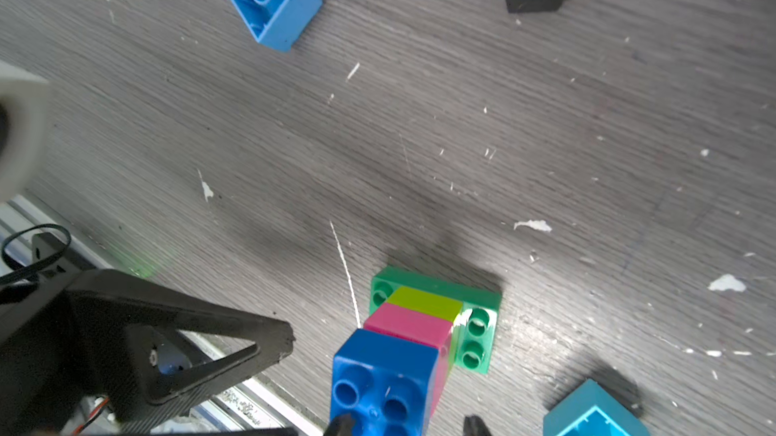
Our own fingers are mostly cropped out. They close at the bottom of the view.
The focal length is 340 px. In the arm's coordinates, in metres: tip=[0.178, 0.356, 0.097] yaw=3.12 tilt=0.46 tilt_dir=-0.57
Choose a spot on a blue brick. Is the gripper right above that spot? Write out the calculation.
Blue brick: pixel (384, 387)
Where the gripper would land: (437, 391)
Offset right in the image ≈ -0.016 m
Offset up in the image ≈ 0.002 m
Image right, in the arm's axes = (cos(yaw), sin(yaw)) = (cos(3.12), sin(3.12)) = (-1.000, 0.022)
Image up, in the arm's axes = (-sin(yaw), cos(yaw)) = (-0.022, -1.000)
Move = offset right · image right + offset up · image up = -0.016 · (-1.000, 0.022) + 0.002 · (-0.022, -1.000) = (0.016, -0.002) m
Goal = tip + move = (0.178, 0.356) + (0.016, -0.002) = (0.194, 0.354) m
Distance to move = √(0.016² + (-0.002)²) = 0.016 m
Lined up (within 0.02 m)? 0.016 < 0.02, so yes
